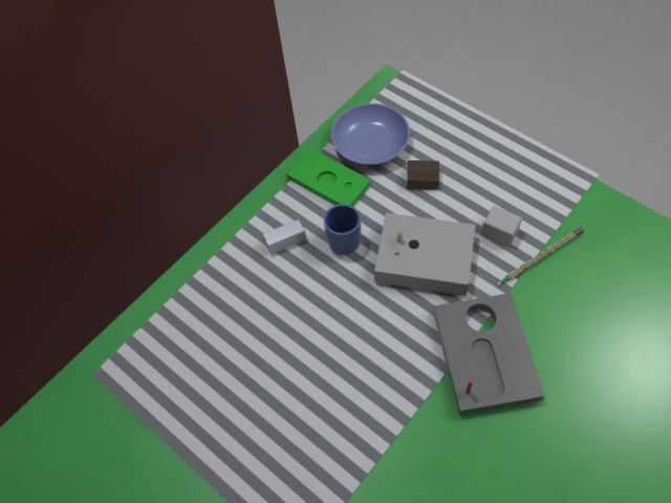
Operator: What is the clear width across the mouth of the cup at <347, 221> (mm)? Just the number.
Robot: 41
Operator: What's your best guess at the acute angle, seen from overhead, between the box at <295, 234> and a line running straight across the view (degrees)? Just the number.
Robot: 24
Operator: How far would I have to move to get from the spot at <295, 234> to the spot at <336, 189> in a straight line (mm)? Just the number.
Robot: 94
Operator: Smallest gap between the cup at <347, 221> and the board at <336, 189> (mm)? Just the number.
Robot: 23
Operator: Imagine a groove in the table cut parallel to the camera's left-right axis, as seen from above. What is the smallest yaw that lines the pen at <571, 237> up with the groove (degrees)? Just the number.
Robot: 33
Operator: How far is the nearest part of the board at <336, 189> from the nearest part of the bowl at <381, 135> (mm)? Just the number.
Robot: 11
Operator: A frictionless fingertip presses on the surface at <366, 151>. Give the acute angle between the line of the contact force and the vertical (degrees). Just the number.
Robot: 1
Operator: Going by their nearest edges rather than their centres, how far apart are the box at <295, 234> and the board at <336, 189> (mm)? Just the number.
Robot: 55
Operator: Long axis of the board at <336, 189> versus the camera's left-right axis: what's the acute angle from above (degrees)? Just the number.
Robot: 36
